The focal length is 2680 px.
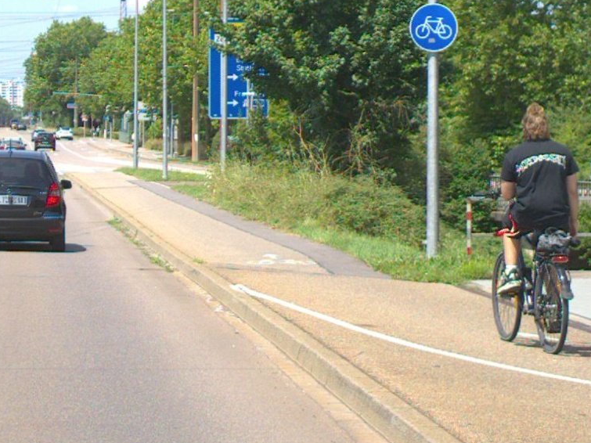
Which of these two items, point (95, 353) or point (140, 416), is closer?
point (140, 416)

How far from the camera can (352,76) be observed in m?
49.6

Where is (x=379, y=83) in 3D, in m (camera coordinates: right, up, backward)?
(1.57, 2.57, -50.40)

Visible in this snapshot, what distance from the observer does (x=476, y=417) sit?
14.2 m

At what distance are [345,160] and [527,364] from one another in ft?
106

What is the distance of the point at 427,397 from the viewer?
49.6ft

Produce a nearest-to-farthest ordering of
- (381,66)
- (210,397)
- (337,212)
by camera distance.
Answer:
(210,397)
(337,212)
(381,66)

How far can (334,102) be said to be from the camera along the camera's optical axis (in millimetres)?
50565

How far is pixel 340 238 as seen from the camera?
39.5m

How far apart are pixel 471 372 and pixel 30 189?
77.2ft

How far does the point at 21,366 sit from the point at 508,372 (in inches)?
144

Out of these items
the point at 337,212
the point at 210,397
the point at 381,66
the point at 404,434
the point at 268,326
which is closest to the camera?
the point at 404,434

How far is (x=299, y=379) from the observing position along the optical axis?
18.0 metres

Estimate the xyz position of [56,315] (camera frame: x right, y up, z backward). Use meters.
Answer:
(-2.20, -0.86, -24.66)

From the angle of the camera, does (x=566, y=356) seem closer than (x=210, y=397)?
No

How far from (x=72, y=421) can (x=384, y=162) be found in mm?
35937

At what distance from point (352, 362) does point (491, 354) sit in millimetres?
1545

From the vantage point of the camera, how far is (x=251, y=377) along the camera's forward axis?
1828 cm

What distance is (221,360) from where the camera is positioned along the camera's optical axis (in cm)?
1976

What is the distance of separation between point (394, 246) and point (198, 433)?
21.6 metres

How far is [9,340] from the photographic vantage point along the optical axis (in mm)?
21314

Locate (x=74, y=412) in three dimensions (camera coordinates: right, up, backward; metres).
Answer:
(-1.29, -1.11, -15.71)

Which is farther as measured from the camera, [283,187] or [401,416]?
[283,187]
